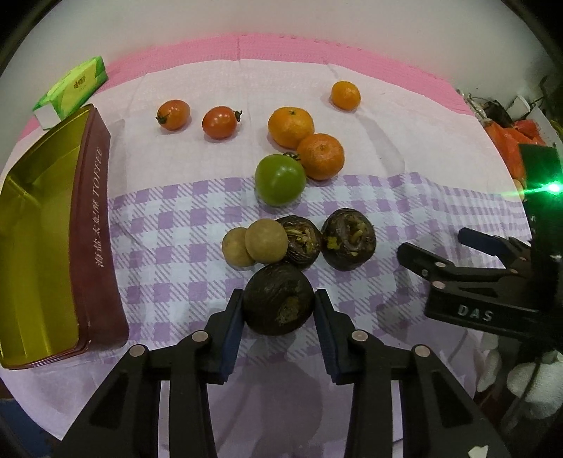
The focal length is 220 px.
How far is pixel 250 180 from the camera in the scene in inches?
6.53

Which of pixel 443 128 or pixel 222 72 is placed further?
pixel 443 128

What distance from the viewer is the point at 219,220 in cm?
15.0

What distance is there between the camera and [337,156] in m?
0.154

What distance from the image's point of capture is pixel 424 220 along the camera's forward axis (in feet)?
0.551

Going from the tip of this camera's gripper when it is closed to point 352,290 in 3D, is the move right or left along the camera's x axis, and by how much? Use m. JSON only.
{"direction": "right", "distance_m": 0.052}

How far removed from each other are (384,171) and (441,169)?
0.366 feet

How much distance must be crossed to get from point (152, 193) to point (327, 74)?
0.961ft

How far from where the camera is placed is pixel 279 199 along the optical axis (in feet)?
0.468

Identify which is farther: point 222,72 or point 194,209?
point 222,72

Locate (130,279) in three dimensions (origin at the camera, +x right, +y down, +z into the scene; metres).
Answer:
(-0.107, 0.029, 0.127)

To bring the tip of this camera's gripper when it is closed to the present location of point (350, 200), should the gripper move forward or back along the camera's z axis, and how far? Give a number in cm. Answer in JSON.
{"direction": "forward", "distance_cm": 4.2}

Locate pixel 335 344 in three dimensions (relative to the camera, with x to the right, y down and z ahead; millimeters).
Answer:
(21, 39, 73)

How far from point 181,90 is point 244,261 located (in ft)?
0.784

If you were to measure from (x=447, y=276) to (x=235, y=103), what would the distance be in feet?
0.813

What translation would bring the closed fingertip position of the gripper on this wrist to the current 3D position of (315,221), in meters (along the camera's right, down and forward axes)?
(0.026, -0.048, 0.029)

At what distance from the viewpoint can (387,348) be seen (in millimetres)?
69

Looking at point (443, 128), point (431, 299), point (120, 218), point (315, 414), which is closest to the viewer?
point (431, 299)

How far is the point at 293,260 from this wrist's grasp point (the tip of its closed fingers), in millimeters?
24

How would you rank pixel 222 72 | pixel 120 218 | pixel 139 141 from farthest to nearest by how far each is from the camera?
pixel 222 72 > pixel 139 141 > pixel 120 218

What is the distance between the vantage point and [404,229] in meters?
0.170

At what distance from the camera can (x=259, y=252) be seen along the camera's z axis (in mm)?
113

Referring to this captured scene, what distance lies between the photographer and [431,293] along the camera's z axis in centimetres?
8.9

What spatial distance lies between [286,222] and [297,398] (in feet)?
0.385

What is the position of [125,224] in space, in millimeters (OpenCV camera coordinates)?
(-122, -12, 139)

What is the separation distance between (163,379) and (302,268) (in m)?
0.101

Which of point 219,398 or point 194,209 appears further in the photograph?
point 194,209
